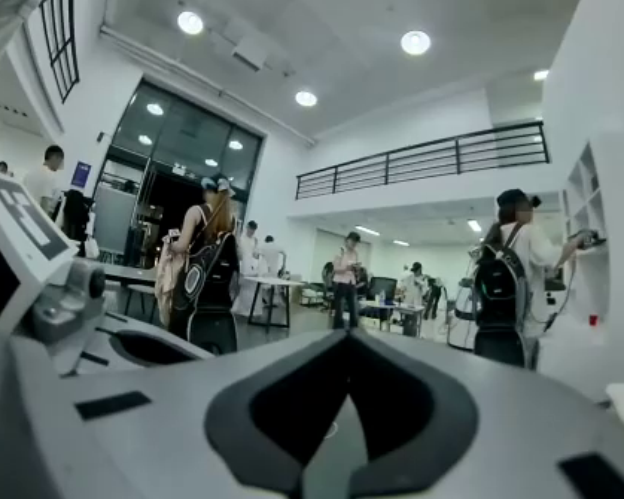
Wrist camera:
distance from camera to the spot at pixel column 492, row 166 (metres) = 2.74
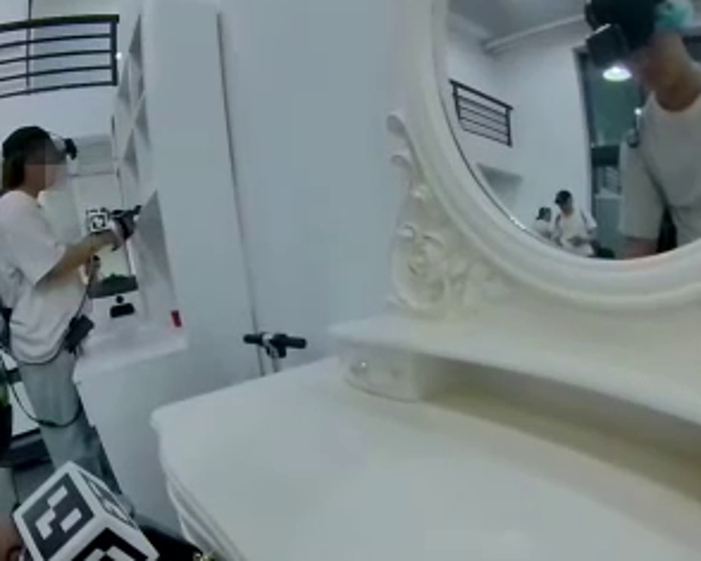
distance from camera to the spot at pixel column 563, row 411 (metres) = 0.37
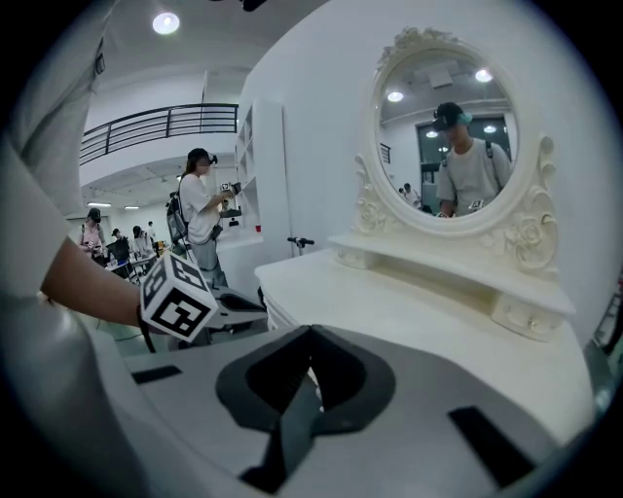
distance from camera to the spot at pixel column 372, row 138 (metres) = 0.44
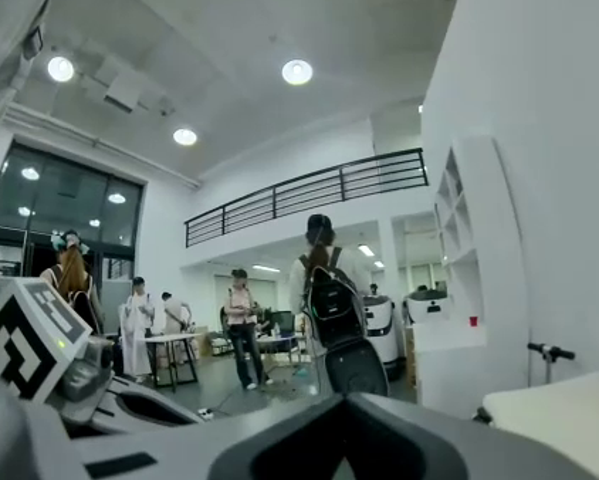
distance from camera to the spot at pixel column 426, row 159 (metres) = 3.00
